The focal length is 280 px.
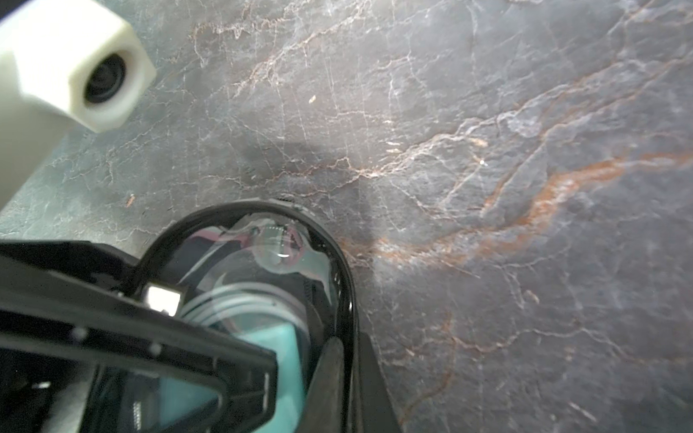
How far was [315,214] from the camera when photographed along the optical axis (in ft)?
0.400

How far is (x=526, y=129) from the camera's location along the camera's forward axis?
0.099 meters

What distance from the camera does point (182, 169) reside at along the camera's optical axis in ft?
0.494

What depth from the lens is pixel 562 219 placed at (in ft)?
0.305

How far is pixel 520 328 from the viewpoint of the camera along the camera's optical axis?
94mm

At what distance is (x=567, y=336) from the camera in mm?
90

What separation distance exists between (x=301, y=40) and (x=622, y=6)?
0.123 meters

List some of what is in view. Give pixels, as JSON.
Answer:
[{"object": "clear oval pouch", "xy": [251, 260]}, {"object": "coiled white cable", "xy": [230, 304]}, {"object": "teal adapter", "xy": [271, 339]}]

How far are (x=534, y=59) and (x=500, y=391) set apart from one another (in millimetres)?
106

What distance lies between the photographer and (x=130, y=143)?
0.548ft

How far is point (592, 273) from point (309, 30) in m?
0.145

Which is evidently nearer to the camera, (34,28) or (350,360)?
(34,28)

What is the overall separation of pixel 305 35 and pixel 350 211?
0.277 feet

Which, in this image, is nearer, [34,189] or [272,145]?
[272,145]

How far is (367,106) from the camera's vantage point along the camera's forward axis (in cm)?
11.9

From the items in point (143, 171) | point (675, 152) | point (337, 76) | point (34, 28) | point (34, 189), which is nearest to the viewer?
point (34, 28)

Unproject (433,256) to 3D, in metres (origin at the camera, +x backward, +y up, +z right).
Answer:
(-0.105, -0.013, 0.032)

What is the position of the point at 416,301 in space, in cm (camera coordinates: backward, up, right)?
(-10.5, -2.8, 2.5)
